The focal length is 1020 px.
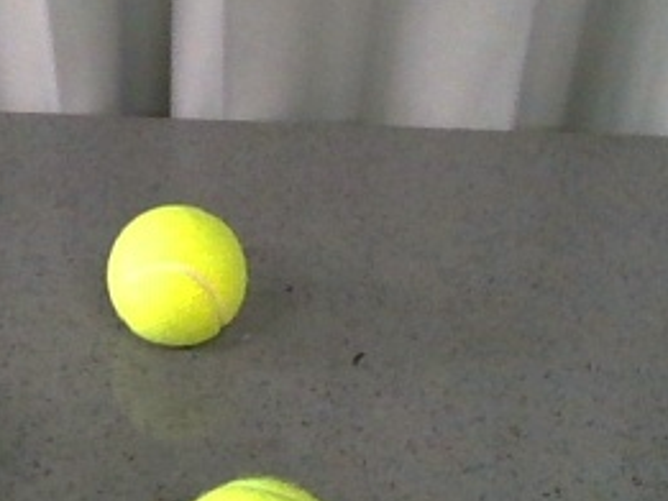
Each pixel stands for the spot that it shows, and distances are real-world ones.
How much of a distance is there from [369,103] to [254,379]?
0.964 feet

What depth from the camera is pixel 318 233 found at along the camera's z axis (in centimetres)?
60.5

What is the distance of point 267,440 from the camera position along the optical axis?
470 mm

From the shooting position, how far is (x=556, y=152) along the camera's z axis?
71.1 centimetres

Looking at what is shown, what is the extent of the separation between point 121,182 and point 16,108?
0.418ft

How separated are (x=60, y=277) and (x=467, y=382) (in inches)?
8.57

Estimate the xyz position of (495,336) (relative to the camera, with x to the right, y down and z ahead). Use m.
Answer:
(0.080, 0.042, 0.547)

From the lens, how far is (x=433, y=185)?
662mm

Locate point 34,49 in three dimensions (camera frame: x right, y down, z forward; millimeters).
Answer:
(-200, -134, 655)

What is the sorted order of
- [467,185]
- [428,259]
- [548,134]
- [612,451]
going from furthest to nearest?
[548,134] > [467,185] > [428,259] > [612,451]

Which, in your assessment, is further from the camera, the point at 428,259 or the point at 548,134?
the point at 548,134

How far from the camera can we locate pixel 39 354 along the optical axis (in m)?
0.50

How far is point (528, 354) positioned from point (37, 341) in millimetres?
245

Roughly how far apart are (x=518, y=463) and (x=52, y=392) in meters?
0.21

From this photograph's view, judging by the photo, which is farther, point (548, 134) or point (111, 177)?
point (548, 134)

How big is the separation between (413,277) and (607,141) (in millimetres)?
227

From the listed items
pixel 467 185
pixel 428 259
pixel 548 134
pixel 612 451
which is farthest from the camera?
pixel 548 134

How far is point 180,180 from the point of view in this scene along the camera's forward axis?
0.64m

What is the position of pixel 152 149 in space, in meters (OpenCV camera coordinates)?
(-0.120, -0.067, 0.665)

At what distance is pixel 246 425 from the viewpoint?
475 millimetres

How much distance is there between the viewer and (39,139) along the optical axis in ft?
2.18

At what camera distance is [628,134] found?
0.74 m

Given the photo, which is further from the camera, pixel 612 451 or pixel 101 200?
pixel 101 200
